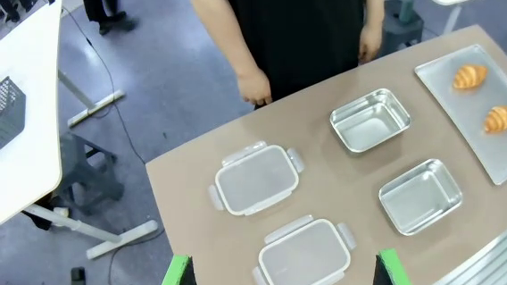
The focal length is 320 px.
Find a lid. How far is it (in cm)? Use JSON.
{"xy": [310, 255], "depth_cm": 71.0}
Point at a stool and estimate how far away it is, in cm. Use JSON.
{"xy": [98, 181], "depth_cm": 155.8}
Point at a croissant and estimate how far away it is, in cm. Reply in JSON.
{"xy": [501, 117], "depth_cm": 75.3}
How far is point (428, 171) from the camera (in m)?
0.747
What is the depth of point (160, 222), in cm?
168.5
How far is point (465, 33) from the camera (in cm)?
92.8
